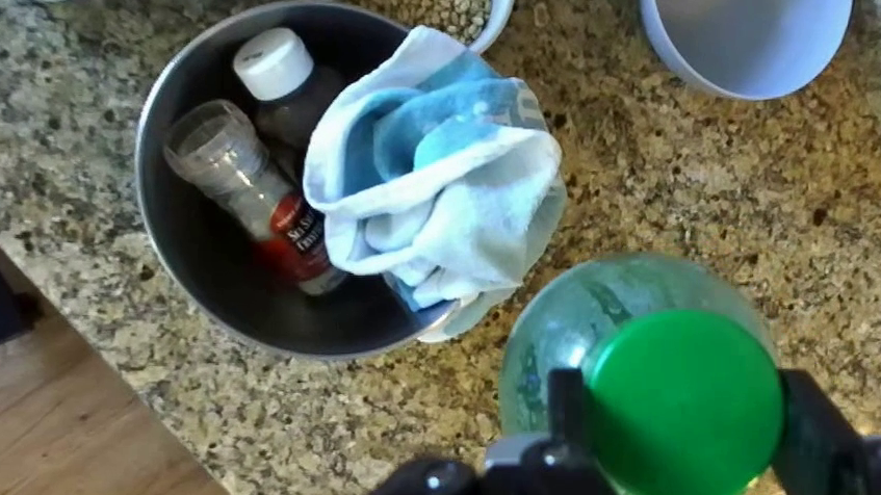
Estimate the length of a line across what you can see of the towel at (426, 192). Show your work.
Real span ≈ 14.6 cm
Edge pixels: (357, 273), (522, 81)
Apparent span = √((522 − 357)² + (273 − 81)²) = 253 px
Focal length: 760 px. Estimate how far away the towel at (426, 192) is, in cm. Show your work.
Depth = focal length × real span ÷ apparent span = 760 × 14.6 ÷ 253 = 43.9 cm
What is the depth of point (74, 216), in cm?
49.6
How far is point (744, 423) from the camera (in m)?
0.154
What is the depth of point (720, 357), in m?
0.154
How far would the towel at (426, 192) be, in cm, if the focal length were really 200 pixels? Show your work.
Depth = focal length × real span ÷ apparent span = 200 × 14.6 ÷ 253 = 11.5 cm
